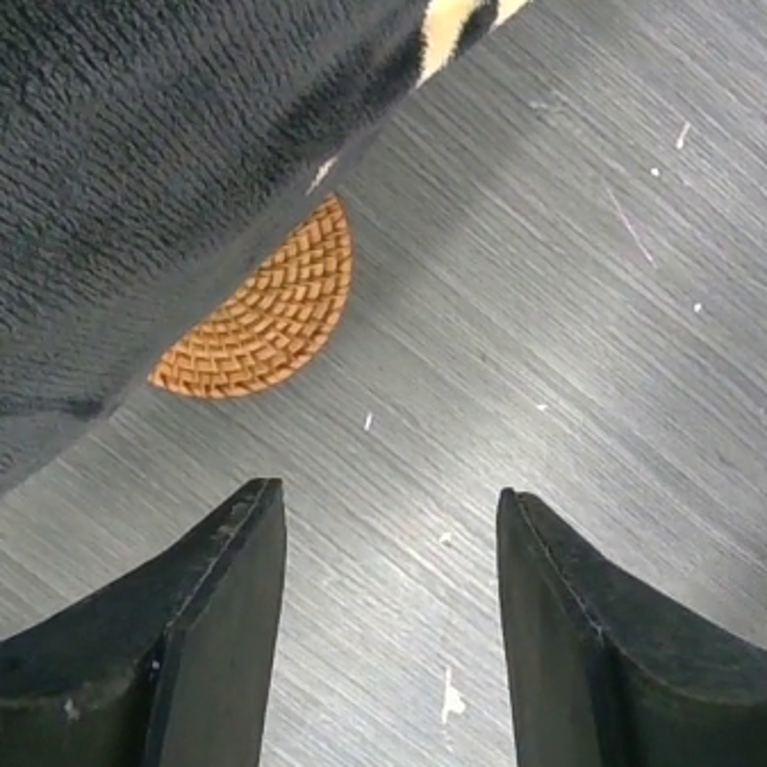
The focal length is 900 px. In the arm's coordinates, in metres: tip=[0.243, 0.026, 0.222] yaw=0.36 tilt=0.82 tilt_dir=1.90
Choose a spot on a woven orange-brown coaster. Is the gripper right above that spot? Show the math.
Woven orange-brown coaster: at (281, 315)
Going straight down, the gripper lands at: (375, 409)
Error right in the image ≈ -0.037 m
Error up in the image ≈ 0.037 m
Image right, in the arm's axes = (cos(yaw), sin(yaw)) = (cos(0.36), sin(0.36)) = (0.936, 0.352)
Image up, in the arm's axes = (-sin(yaw), cos(yaw)) = (-0.352, 0.936)
Move = error right * image right + error up * image up = -0.037 * (0.936, 0.352) + 0.037 * (-0.352, 0.936) = (-0.048, 0.022) m
New position = tip + move = (0.243, 0.026) + (-0.048, 0.022) = (0.195, 0.048) m
Distance to move = sqrt((-0.048)^2 + 0.022^2) = 0.053 m
Lined up (within 0.02 m)? 0.053 >= 0.02, so no
